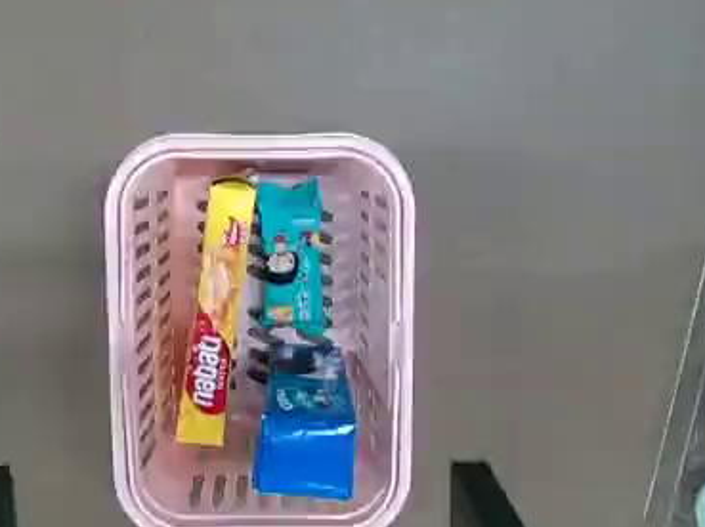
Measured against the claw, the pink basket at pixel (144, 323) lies left.
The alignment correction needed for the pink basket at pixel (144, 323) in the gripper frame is 9.0 centimetres to the left and 7.0 centimetres down.
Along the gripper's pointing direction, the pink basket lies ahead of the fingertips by 36.7 centimetres.
